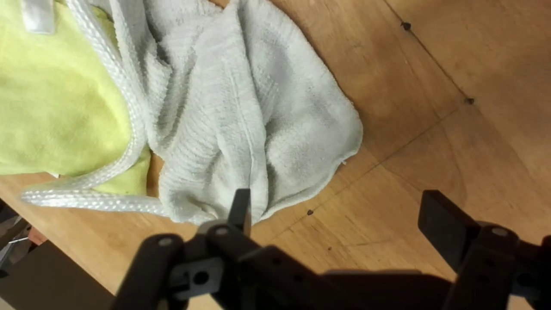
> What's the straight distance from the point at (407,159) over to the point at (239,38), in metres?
0.156 metres
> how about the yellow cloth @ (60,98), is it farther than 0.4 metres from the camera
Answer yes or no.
no
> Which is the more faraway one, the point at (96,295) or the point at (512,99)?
the point at (96,295)
